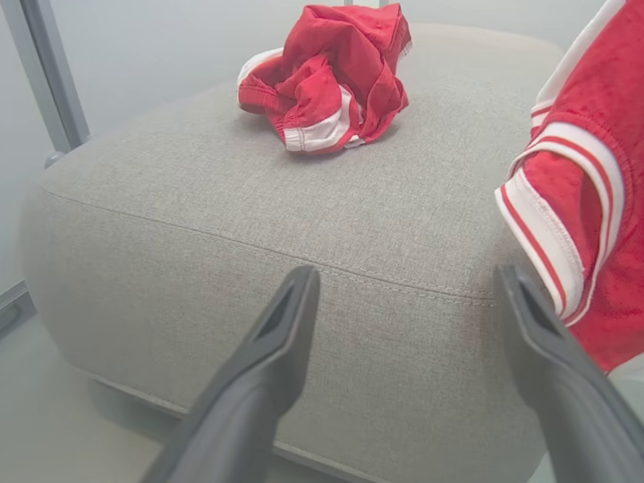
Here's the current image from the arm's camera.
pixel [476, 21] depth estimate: 109.3 cm
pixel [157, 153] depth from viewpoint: 44.1 cm
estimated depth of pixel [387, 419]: 33.9 cm
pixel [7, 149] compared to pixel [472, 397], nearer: pixel [472, 397]
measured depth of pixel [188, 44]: 87.9 cm
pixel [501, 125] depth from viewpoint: 45.6 cm
